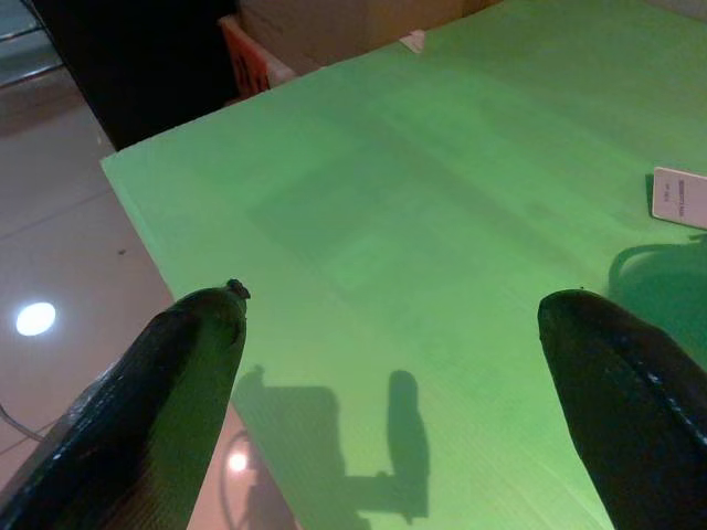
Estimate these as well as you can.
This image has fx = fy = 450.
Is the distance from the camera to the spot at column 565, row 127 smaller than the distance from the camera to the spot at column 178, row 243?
no
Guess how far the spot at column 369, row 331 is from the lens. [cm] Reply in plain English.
It's roughly 28.3 centimetres from the lens.
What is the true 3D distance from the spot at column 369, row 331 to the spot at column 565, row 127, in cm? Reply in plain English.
approx 27.4 centimetres
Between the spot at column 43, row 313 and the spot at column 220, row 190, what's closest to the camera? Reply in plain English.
The spot at column 220, row 190, it seems.
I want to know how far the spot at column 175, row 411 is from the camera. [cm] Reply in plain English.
Around 6.7 centimetres.
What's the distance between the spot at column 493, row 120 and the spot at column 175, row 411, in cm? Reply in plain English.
Somewhere around 40.8 centimetres.
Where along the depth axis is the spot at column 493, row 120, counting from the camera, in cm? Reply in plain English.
It's 41.2 centimetres away.
